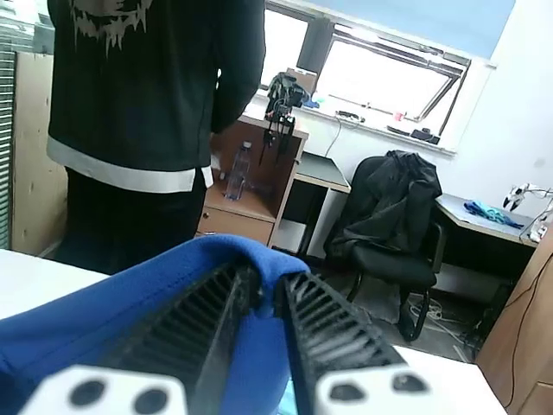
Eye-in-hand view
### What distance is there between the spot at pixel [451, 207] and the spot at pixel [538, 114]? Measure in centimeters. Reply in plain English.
91 centimeters

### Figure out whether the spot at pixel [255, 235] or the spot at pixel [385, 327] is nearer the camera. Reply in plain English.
The spot at pixel [255, 235], by the look of it.

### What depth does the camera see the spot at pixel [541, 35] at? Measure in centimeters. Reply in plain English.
That's 218 centimeters.

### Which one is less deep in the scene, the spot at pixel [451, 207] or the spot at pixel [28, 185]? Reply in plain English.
Should be the spot at pixel [28, 185].

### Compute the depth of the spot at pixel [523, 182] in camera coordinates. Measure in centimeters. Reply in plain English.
246 centimeters.

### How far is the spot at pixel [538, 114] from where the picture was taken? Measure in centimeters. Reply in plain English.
It's 233 centimeters away.

